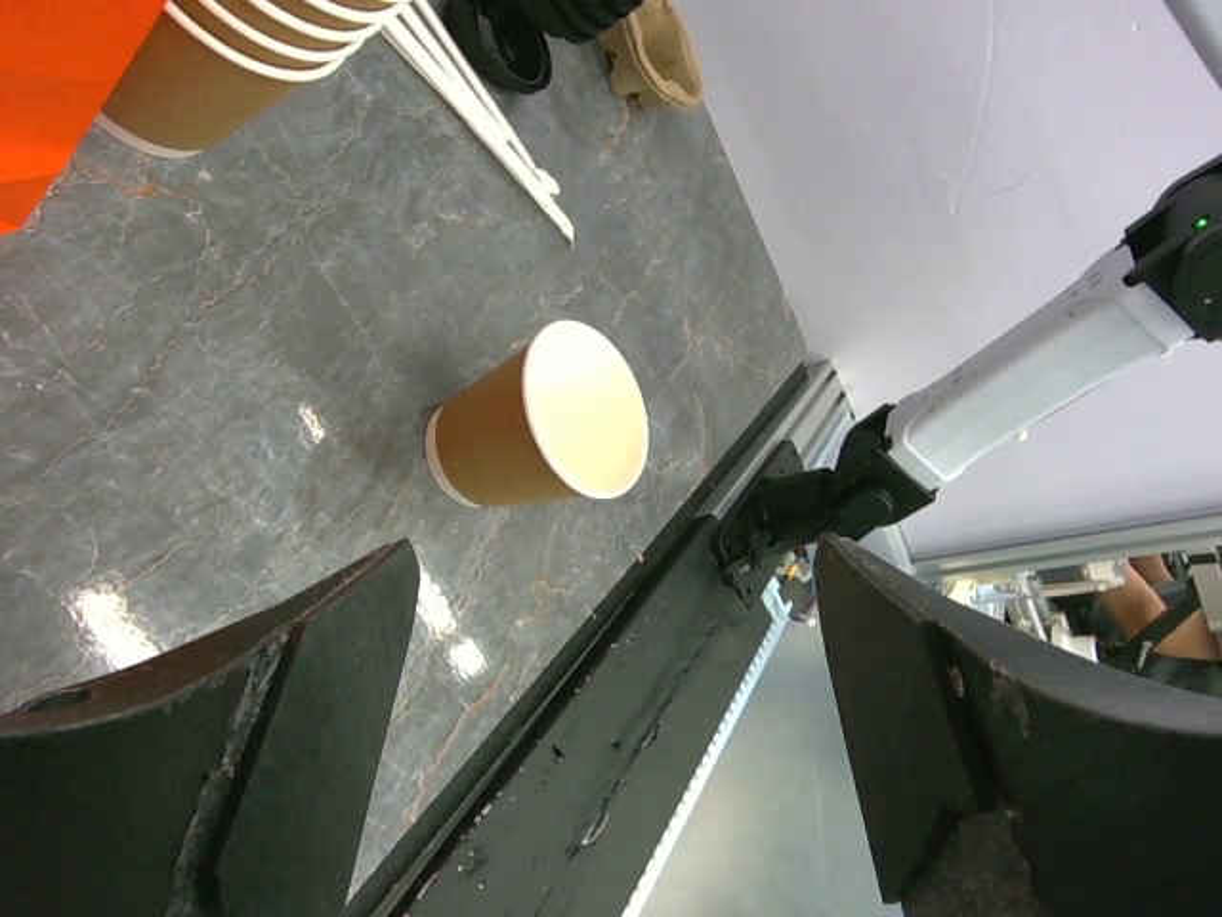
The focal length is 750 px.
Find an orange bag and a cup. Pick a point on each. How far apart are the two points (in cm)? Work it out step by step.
Orange bag: at (65, 48), depth ≈ 18.5 cm
Cup: at (548, 428), depth ≈ 33.7 cm
Offset in the image plane ≈ 13.8 cm
Depth offset = 33.7 - 18.5 = 15.2 cm
Distance = √(offset in the image plane² + depth offset²) = √(13.8² + 15.2²) = 20.5 cm
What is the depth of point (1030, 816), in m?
0.07
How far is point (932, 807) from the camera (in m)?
0.09
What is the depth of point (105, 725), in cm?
6.1
